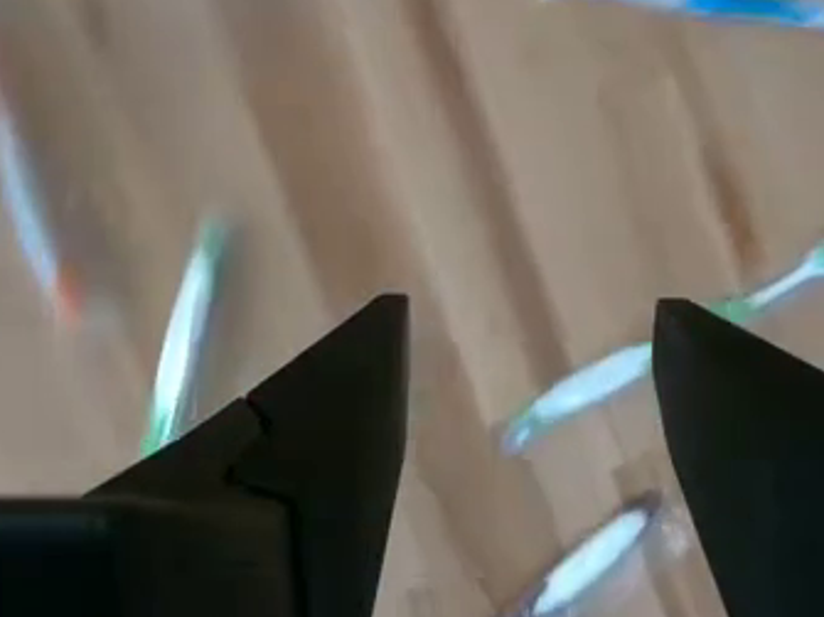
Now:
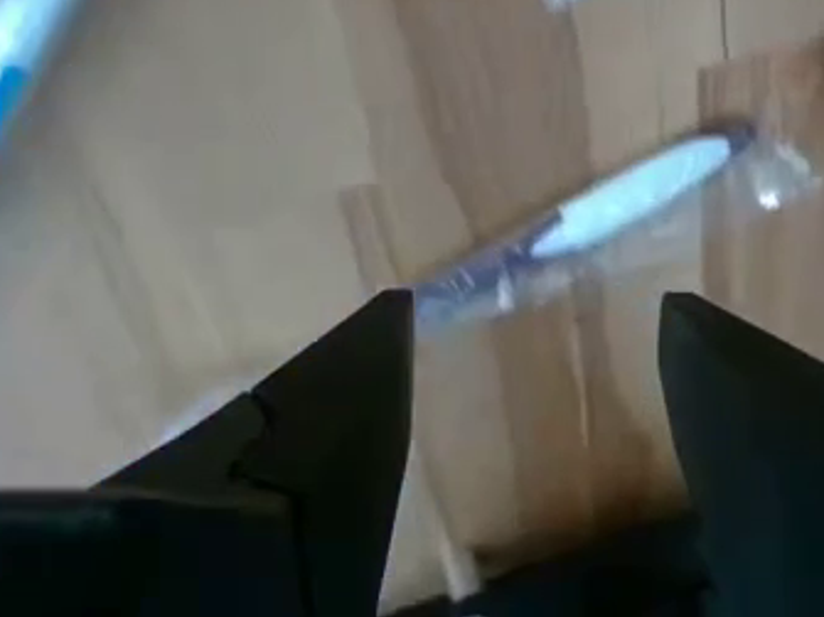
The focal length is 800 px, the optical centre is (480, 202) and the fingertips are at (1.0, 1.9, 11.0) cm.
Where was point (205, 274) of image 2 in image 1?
out of view
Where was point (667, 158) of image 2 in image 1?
[608, 531]
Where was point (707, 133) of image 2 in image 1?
[629, 509]
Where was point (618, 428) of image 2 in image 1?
out of view
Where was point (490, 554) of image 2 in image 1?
out of view
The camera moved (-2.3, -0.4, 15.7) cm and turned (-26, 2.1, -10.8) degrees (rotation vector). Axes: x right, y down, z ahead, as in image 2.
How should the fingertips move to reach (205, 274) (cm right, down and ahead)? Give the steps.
In image 1: out of view, so can't triangulate
Depth ≈ 20.9 cm
Right of the camera = (x - centre x) · depth / focal length = (205 - 480) · 20.9 / 800 = -7.2 cm
Down from the camera = (y - centre y) · depth / focal length = (274 - 202) · 20.9 / 800 = 1.9 cm
From the fingertips = (right, down, depth) - fingertips = (-7.2, 1.9, 20.9) - (1.0, 1.9, 11.0) = (-8.2, 0.0, 9.9) cm
Would closing now pinch that exact spot? no
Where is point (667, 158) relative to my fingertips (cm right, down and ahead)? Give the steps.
In image 1: (608, 531)
Lens distortion: small
Without the rotation = (608, 531) rotated by (26, -2.1, 10.8) degrees = (543, 166)
Parallax in x = 543 - 667 = -124 px
Pixels from centre = 543 - 480 = 63 px
Depth = (focal length · move right - pixels from centre · move ahead) / parallax = (800 · (-2.3) - 63 · 15.7) / (-124) = (-1840 - 989.1) / (-124) = -2829.1 / (-124) = 22.8 cm
Right of the camera = (x - centre x) · depth / focal length = (667 - 480) · 22.8 / 800 = 5.3 cm
Down from the camera = (y - centre y) · depth / focal length = (158 - 202) · 22.8 / 800 = -1.3 cm
From the fingertips = (right, down, depth) - fingertips = (5.3, -1.3, 22.8) - (1.0, 1.9, 11.0) = (4.3, -3.2, 11.8) cm
Would closing now pinch that exact spot? no
